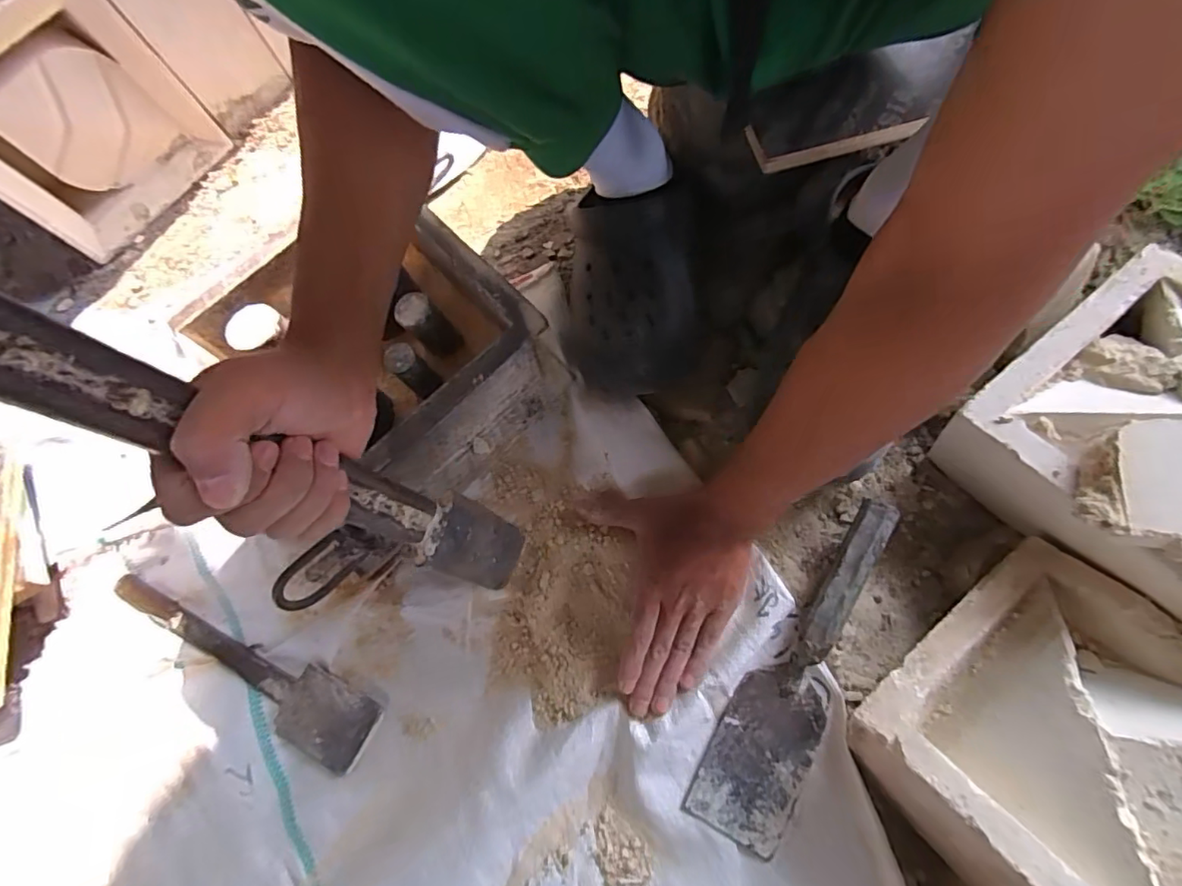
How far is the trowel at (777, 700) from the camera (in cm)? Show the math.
Endpoints: (869, 498), (724, 837)
True span ≈ 27.8 cm
Apparent span = √((869 - 724)² + (837 - 498)²) = 369 px
Focal length ≈ 560 px
Distance from the camera = focal length · true span / apparent span = 560 · 27.8 / 369 = 42.2 cm
